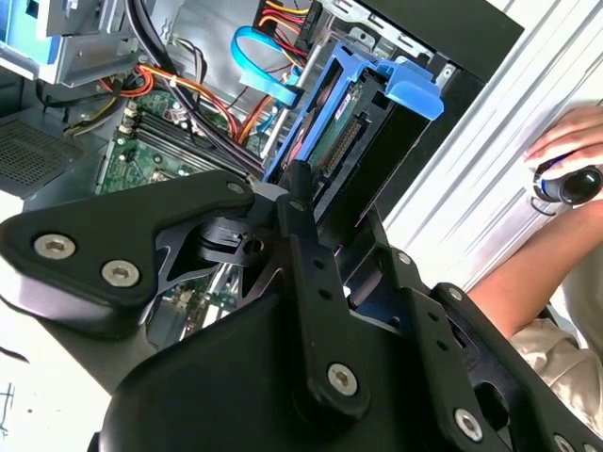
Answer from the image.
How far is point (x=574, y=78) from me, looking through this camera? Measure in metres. Its depth is about 0.393 m.
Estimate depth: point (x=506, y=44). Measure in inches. Looks like 8.7 in.
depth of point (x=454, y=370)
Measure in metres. That's 0.079 m.
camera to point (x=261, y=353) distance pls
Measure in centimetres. It's roughly 7.1 cm from the lens.
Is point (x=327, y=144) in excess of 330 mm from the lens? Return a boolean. false
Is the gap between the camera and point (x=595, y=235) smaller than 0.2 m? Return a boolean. false
